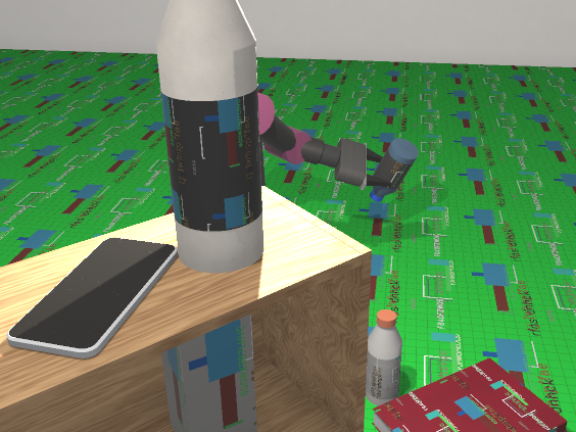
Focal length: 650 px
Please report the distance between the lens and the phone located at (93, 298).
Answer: Around 19.8 inches.
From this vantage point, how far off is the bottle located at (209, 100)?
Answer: Around 18.8 inches.
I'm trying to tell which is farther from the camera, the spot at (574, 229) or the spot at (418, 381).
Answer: The spot at (574, 229).
